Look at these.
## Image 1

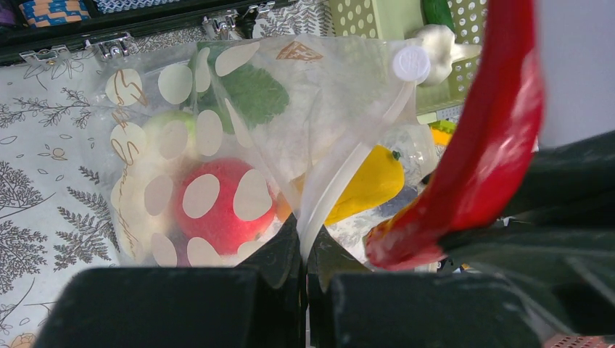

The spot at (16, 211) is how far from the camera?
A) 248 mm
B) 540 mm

A

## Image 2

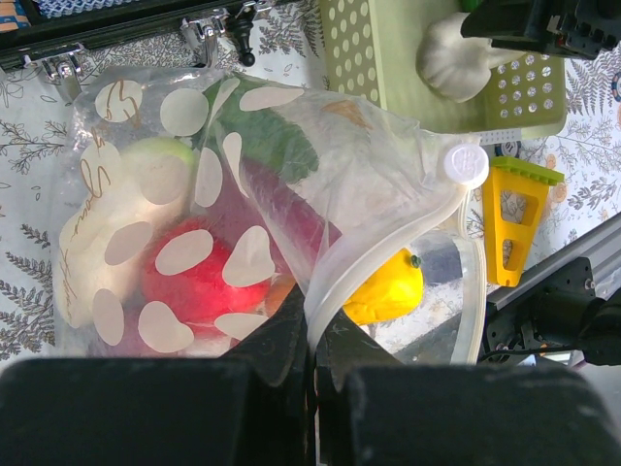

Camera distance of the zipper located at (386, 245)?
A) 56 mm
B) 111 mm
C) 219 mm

B

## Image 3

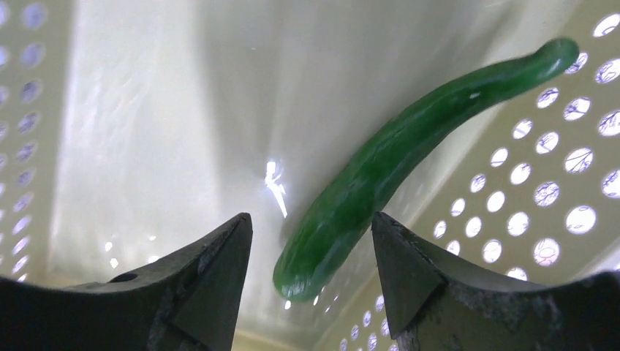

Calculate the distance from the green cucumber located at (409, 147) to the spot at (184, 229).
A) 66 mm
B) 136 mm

B

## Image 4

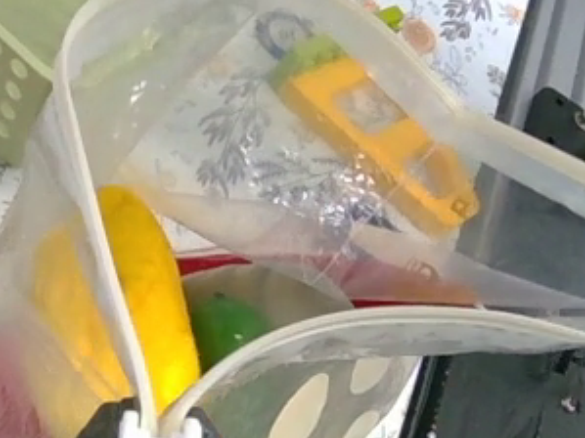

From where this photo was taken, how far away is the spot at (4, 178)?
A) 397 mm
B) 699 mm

A

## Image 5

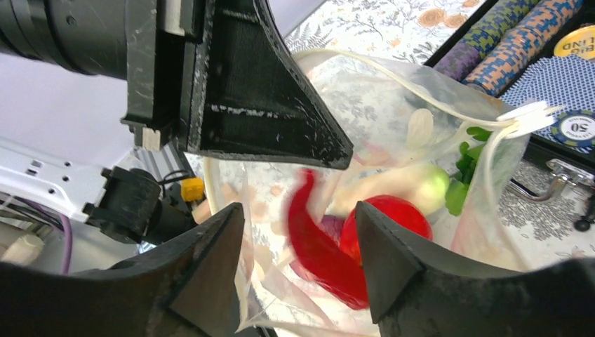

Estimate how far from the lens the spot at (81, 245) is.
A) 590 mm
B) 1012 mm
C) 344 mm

A

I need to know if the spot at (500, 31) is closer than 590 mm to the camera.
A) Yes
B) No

A

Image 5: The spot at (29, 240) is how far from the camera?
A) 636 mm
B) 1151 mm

A

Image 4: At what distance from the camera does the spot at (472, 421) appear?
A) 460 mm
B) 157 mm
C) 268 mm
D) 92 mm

A

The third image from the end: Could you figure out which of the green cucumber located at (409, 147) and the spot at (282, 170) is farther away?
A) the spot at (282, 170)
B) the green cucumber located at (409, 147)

A

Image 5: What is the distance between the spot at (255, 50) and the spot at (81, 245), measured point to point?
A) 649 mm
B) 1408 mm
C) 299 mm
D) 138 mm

A

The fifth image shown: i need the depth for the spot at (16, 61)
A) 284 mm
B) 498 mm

B

